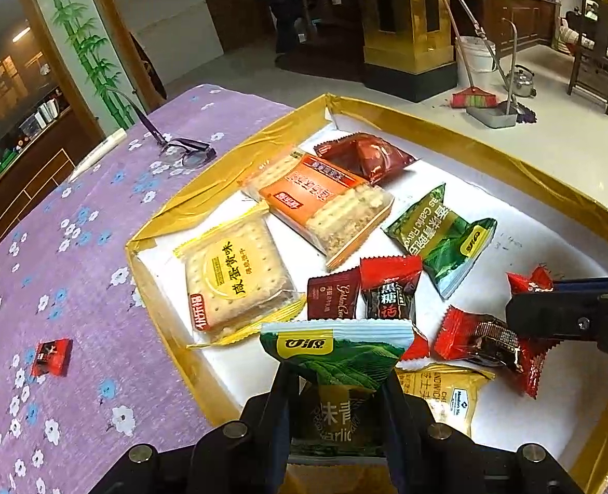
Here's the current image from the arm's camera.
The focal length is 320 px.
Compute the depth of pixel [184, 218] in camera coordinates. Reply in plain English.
The picture puts pixel [184, 218] at a depth of 25.7 cm.
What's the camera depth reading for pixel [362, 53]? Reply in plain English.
Relative to the camera, pixel [362, 53] sits at a depth of 218.5 cm.
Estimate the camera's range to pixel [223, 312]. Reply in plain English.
The distance from the camera to pixel [223, 312] is 18.8 cm.
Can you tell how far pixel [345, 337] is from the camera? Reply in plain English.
From the viewpoint of this photo, pixel [345, 337] is 10.0 cm away.
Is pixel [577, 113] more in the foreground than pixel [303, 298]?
No.
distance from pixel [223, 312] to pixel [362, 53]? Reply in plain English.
Pixel [223, 312] and pixel [362, 53] sit about 260.2 cm from each other.
